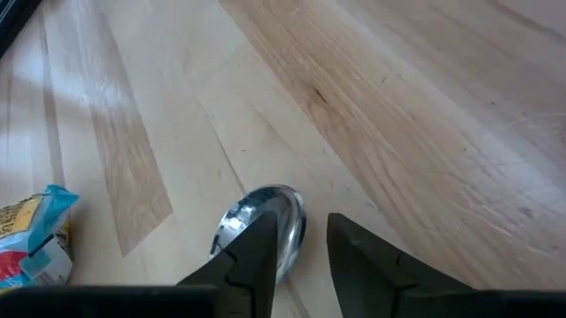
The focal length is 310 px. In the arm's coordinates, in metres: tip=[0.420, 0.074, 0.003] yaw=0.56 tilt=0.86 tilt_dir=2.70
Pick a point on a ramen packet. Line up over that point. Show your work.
Ramen packet: pixel (20, 241)
Where the gripper would land: (321, 229)
Offset right in the image ~ -0.164 m
Offset up in the image ~ 0.000 m
Image right, in the arm's axes = (cos(yaw), sin(yaw)) = (cos(0.56), sin(0.56)) = (0.847, 0.531)
Image up, in the arm's axes = (-sin(yaw), cos(yaw)) = (-0.531, 0.847)
Move = offset right * image right + offset up * image up = -0.164 * (0.847, 0.531) + 0.000 * (-0.531, 0.847) = (-0.139, -0.087) m
Target = tip + move = (0.420, 0.074) + (-0.139, -0.087) = (0.281, -0.013) m
Distance to move = sqrt((-0.139)**2 + (-0.087)**2) = 0.164 m
Lined up already (within 0.02 m)? 0.164 >= 0.02, so no
